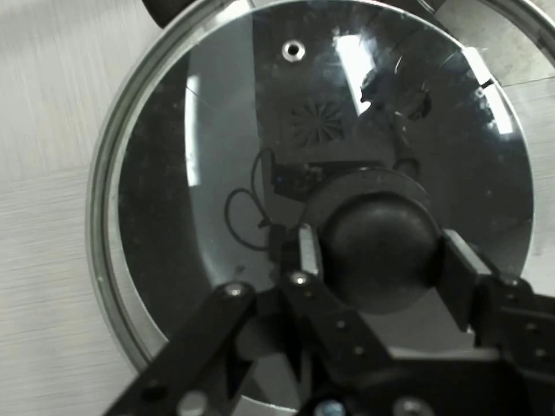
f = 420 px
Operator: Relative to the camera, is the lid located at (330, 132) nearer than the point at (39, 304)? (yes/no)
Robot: yes
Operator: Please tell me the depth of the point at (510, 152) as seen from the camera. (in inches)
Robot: It's about 8.4 inches away.
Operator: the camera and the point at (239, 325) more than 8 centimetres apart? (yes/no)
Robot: yes
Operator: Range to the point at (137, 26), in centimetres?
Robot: Approximately 36.3 centimetres.
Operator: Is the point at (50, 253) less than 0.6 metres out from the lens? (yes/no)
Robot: yes
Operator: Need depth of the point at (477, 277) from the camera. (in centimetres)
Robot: Depth: 12.8 centimetres.
